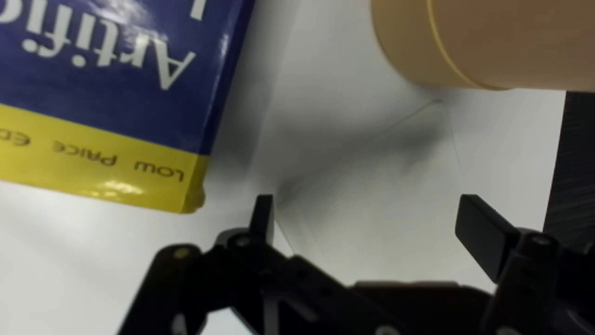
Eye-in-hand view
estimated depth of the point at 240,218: 0.183 m
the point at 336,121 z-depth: 0.188 m
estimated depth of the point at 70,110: 0.112 m
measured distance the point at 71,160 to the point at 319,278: 0.092 m
